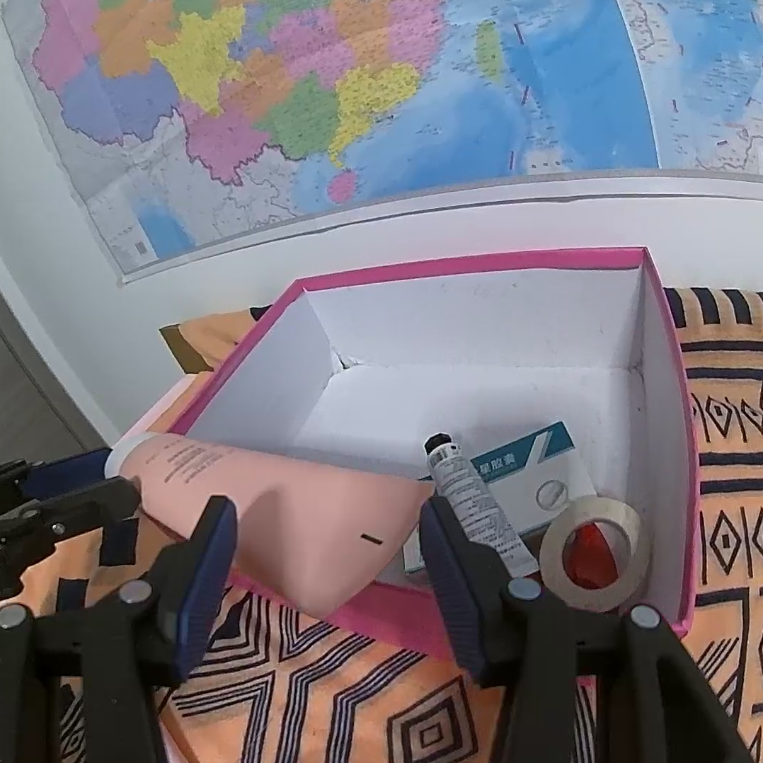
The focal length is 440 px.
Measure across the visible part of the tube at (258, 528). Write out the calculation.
Physical span ≈ 4.1 cm
Endpoints: (249, 576), (273, 454)
Span in pixels = sqrt((273 - 249)^2 + (576 - 454)^2) = 124 px
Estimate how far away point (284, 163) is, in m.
0.379
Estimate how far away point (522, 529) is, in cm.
20.7
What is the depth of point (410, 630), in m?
0.174
